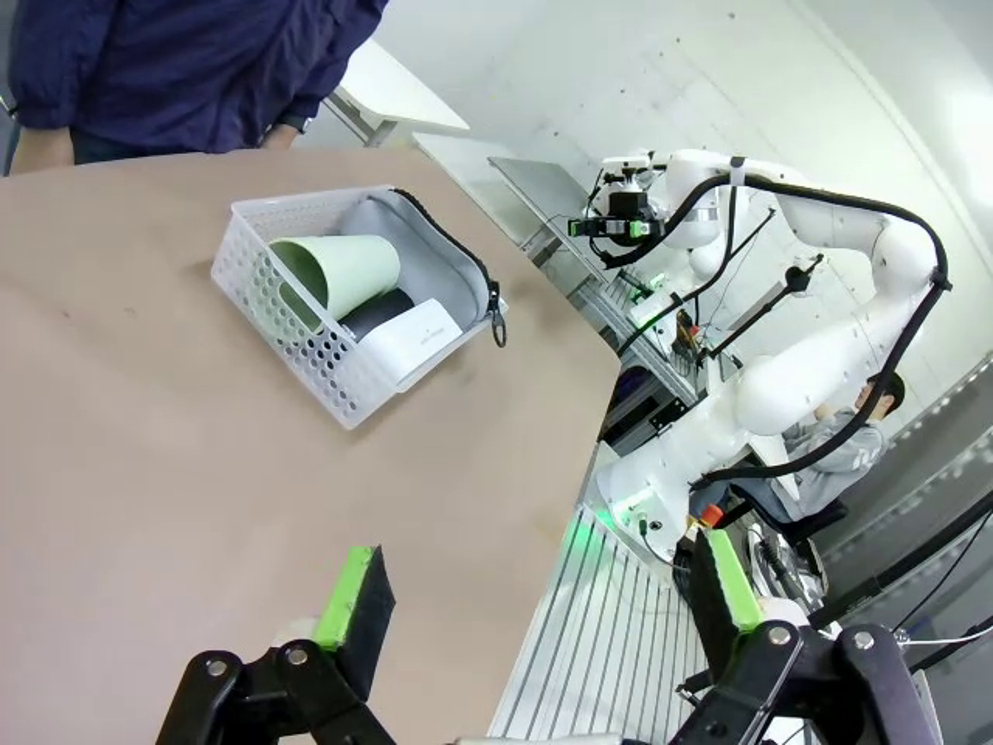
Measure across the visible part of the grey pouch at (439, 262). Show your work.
Physical span: about 8.1 cm
Edge pixels: (409, 296), (459, 242)
Apparent span = sqrt((459 - 409)^2 + (296 - 242)^2) = 74 px
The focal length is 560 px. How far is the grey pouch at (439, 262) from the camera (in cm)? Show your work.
Depth = focal length * physical span / apparent span = 560 * 8.1 / 74 = 61.3 cm
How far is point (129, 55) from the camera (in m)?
0.42
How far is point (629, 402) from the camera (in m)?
2.18
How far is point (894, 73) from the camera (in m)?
2.11
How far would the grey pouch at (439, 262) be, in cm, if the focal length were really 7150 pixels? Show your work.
Depth = focal length * physical span / apparent span = 7150 * 8.1 / 74 = 782.6 cm
